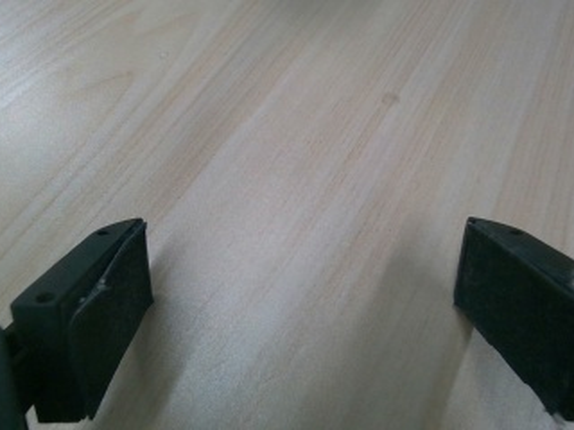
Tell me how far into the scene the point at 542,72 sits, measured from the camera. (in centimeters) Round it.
The point at 542,72 sits about 15 cm away.
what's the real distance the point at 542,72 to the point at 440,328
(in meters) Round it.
About 0.11 m apart.
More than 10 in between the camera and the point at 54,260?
no
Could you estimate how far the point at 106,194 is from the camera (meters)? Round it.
Roughly 0.12 m from the viewpoint.
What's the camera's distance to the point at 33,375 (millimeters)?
Somewhere near 60 mm.
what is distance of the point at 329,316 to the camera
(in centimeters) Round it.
Around 10 cm.
